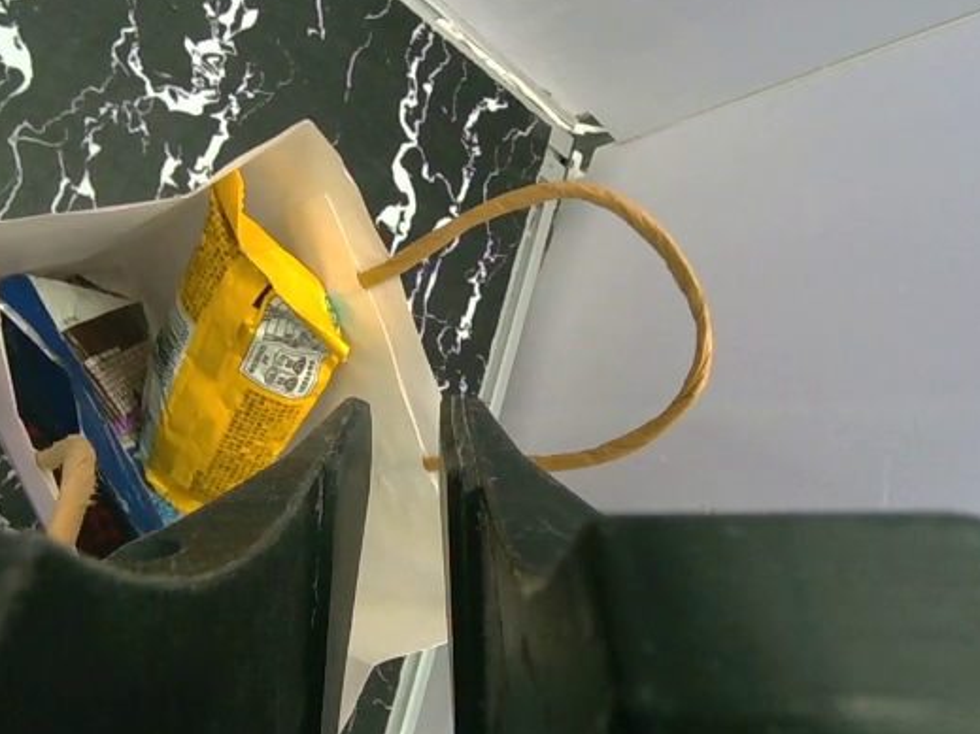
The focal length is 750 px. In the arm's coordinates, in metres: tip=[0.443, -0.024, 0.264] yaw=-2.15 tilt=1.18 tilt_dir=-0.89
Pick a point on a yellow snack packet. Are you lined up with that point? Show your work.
Yellow snack packet: pixel (250, 346)
Going straight down, the gripper lands at: (204, 433)
Gap right in the picture ≈ 0.001 m
Gap up in the picture ≈ 0.024 m
Picture right, in the arm's axes = (cos(yaw), sin(yaw)) = (cos(-2.15), sin(-2.15)) = (-0.547, -0.837)
Picture up, in the arm's axes = (-sin(yaw), cos(yaw)) = (0.837, -0.547)
Move = gap right * picture right + gap up * picture up = 0.001 * (-0.547, -0.837) + 0.024 * (0.837, -0.547) = (0.020, -0.014) m
Target = tip + move = (0.443, -0.024) + (0.020, -0.014) = (0.463, -0.038) m
Distance to move = sqrt(0.020^2 + (-0.014)^2) = 0.024 m
Lined up (within 0.02 m)? 0.024 >= 0.02, so no
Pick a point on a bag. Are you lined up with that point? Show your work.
Bag: pixel (301, 157)
Going straight down, the gripper lands at: (204, 433)
Gap right in the picture ≈ -0.004 m
Gap up in the picture ≈ 0.069 m
Picture right, in the arm's axes = (cos(yaw), sin(yaw)) = (cos(-2.15), sin(-2.15)) = (-0.547, -0.837)
Picture up, in the arm's axes = (-sin(yaw), cos(yaw)) = (0.837, -0.547)
Move = gap right * picture right + gap up * picture up = -0.004 * (-0.547, -0.837) + 0.069 * (0.837, -0.547) = (0.060, -0.034) m
Target = tip + move = (0.443, -0.024) + (0.060, -0.034) = (0.503, -0.058) m
Distance to move = sqrt(0.060^2 + (-0.034)^2) = 0.069 m
Lined up (within 0.02 m)? 0.069 >= 0.02, so no
